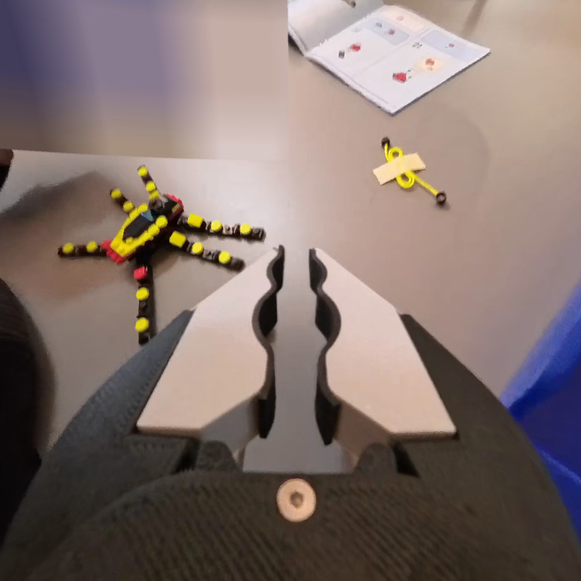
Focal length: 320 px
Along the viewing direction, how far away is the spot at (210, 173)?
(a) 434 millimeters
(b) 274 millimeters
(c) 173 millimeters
b
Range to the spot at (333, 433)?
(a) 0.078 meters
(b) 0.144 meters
a
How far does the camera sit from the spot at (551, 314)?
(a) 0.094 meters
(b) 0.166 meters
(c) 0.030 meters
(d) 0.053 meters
b
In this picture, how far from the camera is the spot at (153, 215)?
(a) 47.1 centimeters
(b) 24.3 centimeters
b
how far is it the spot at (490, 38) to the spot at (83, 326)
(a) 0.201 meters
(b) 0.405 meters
b
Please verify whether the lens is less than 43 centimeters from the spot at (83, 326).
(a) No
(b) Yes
b
